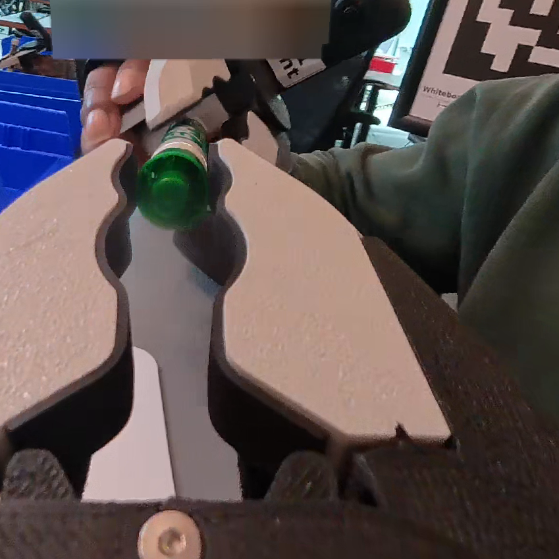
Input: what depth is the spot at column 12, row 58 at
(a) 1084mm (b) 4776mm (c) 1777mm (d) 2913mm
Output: (a) 1084mm
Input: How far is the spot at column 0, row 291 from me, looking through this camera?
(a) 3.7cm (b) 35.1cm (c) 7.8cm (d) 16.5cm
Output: (c) 7.8cm
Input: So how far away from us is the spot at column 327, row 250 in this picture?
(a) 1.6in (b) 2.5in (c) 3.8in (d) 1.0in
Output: (c) 3.8in
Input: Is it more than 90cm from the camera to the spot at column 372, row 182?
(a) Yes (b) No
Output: (b) No
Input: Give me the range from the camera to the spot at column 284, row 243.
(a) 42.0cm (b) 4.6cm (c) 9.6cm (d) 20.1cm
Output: (c) 9.6cm
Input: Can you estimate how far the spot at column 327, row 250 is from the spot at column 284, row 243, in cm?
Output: 0.7cm
